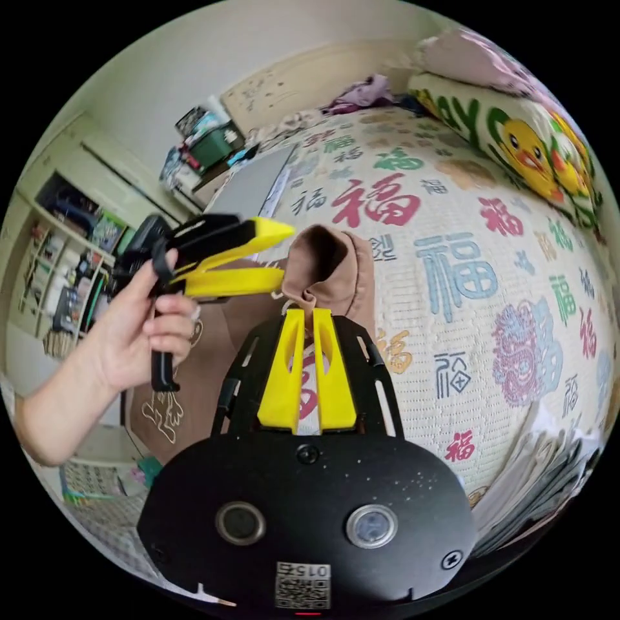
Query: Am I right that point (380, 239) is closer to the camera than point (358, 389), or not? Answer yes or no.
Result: No.
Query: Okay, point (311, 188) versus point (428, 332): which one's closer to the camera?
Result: point (428, 332)
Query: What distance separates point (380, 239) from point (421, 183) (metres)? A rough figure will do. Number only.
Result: 0.21
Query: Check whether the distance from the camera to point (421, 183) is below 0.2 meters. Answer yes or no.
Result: No.
